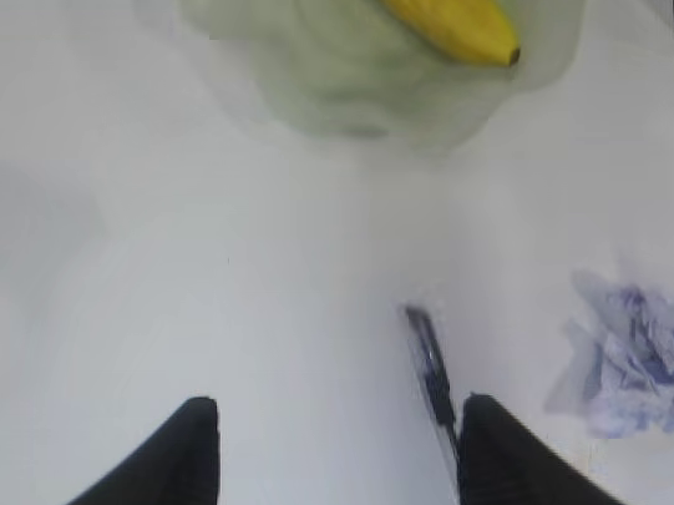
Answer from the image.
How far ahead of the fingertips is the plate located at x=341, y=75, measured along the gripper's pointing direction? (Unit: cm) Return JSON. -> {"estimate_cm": 26.7}
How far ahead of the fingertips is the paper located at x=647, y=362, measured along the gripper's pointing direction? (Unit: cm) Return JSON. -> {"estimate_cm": 18.8}
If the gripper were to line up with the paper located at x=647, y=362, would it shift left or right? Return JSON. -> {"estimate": "right"}
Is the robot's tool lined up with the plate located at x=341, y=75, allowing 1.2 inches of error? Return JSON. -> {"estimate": false}
